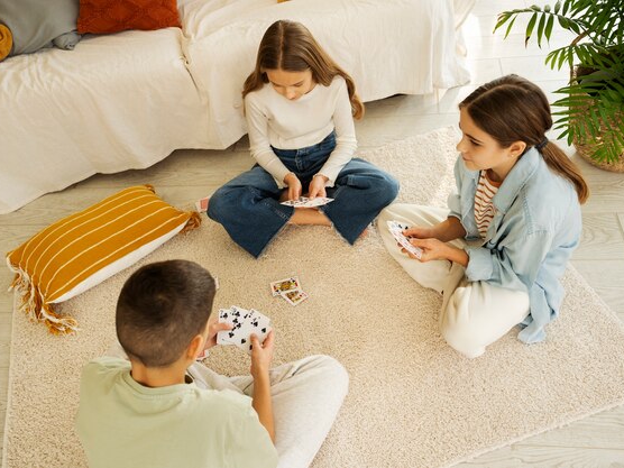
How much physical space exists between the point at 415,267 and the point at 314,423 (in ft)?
2.59

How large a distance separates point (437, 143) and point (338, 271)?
3.20 ft

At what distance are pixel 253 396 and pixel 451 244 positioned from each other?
98 cm

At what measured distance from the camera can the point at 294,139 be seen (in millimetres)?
2330

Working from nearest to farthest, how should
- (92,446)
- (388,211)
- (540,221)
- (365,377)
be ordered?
(92,446), (540,221), (365,377), (388,211)

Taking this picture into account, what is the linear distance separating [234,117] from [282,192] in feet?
1.76

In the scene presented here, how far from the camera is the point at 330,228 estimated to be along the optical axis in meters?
2.40

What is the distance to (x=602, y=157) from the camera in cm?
207

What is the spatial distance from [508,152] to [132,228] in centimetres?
158

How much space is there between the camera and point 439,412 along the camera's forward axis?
1755 millimetres

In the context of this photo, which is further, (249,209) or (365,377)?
(249,209)

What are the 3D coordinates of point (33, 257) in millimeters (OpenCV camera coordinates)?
(-1188, 100, 2209)

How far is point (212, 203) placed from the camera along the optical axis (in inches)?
88.4

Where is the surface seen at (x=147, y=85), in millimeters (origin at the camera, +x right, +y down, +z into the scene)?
(-792, -714, 2485)

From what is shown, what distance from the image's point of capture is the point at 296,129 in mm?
2285

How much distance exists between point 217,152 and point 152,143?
363 mm

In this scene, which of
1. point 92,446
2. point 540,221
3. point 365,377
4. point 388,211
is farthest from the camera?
point 388,211

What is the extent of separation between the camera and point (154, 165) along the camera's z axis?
113 inches

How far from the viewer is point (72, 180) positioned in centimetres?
273

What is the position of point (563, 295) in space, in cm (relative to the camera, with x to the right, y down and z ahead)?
(98, 24, 197)

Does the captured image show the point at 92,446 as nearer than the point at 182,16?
Yes

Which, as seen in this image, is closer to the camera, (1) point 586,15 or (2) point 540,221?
(2) point 540,221

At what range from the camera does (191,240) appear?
8.00 feet
